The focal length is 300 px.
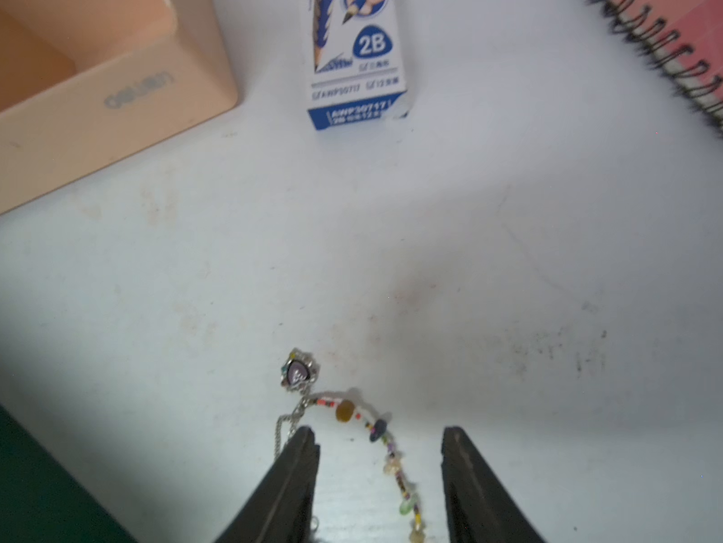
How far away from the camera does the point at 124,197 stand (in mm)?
163

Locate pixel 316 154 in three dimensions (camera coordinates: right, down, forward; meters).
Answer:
(-0.022, -0.053, 0.150)

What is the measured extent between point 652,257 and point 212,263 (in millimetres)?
196

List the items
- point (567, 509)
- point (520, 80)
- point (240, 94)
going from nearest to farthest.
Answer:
point (567, 509) < point (520, 80) < point (240, 94)

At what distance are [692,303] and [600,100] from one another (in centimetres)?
9.0

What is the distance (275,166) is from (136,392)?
0.121 metres

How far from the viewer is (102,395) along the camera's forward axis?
15.1 centimetres

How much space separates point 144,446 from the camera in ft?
0.475

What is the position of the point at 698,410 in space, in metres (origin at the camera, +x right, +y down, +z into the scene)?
(0.133, 0.051, 0.114)

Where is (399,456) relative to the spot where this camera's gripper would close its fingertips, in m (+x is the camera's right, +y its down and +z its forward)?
(0.012, 0.022, 0.032)

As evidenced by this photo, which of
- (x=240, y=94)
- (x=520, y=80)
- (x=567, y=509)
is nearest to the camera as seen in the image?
(x=567, y=509)

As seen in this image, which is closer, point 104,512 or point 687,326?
point 687,326

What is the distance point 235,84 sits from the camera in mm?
155

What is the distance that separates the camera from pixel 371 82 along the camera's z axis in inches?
5.34

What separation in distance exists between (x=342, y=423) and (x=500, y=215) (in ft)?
0.360

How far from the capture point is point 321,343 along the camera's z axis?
13.8 cm

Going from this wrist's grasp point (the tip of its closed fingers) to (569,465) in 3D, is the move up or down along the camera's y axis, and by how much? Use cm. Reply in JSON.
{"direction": "down", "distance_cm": 2.2}

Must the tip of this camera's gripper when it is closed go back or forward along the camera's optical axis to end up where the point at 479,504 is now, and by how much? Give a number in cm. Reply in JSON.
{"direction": "back", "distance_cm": 3.1}

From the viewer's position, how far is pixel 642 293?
12.1cm

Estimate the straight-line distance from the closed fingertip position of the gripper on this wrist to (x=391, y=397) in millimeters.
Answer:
36

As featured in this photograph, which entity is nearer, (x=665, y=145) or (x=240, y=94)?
(x=665, y=145)

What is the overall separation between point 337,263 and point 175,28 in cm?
10.5

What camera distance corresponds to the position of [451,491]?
7.2 centimetres

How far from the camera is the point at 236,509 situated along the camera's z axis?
135mm

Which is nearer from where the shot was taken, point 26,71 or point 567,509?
point 567,509

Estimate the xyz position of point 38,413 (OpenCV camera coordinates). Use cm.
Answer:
(-15.7, 6.4, 15.5)
